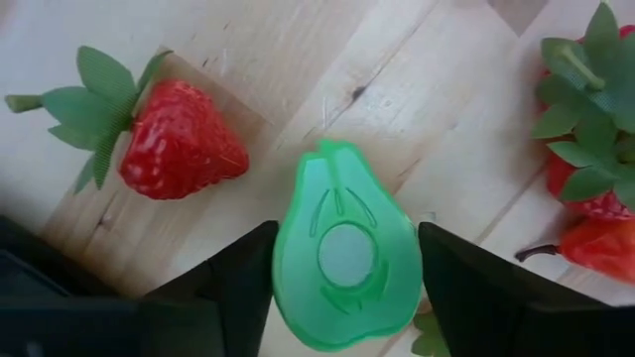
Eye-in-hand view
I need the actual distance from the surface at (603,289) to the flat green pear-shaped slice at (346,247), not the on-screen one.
Roughly 5.4 inches.
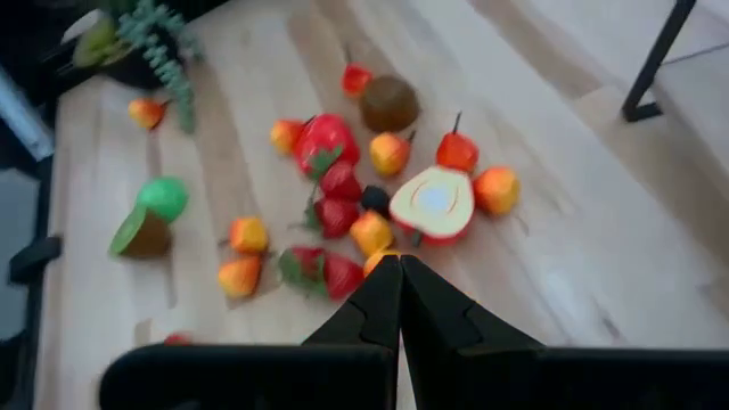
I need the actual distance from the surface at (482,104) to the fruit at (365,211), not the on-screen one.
Roughly 5.2 inches.
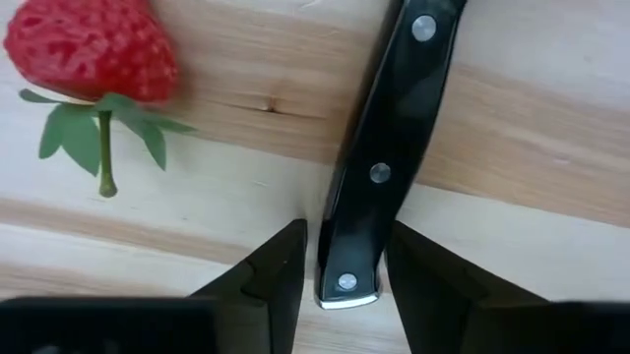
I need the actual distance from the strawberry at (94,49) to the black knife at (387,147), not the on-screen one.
Roughly 2.6 inches.
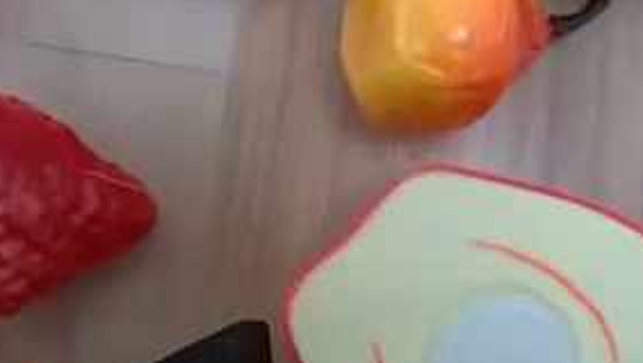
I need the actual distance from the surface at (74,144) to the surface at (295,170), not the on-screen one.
Roughly 1.3 inches.
